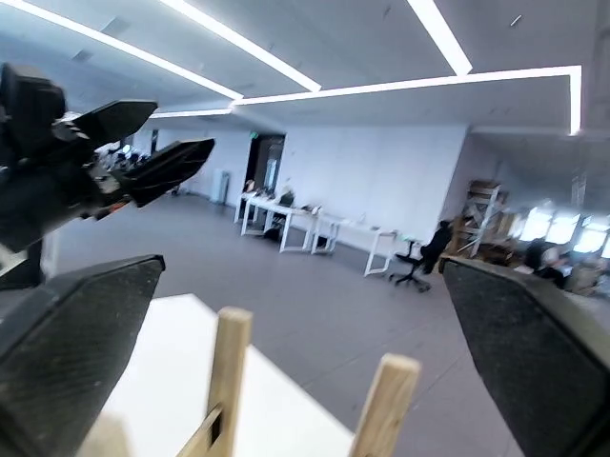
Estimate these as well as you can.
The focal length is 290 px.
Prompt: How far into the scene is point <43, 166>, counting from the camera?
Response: 22.3 cm

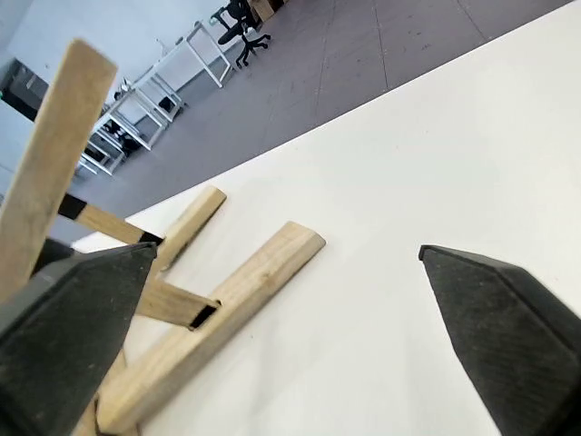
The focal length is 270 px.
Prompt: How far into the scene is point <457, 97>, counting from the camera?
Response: 24.6 cm

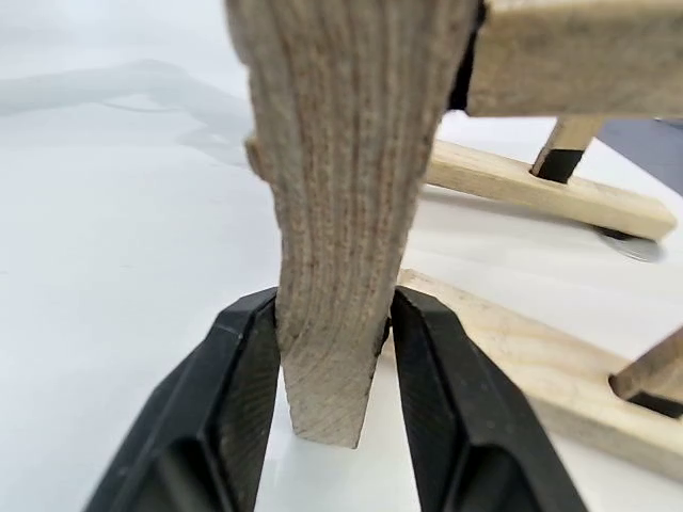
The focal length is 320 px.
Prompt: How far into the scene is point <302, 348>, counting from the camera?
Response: 8.5 cm

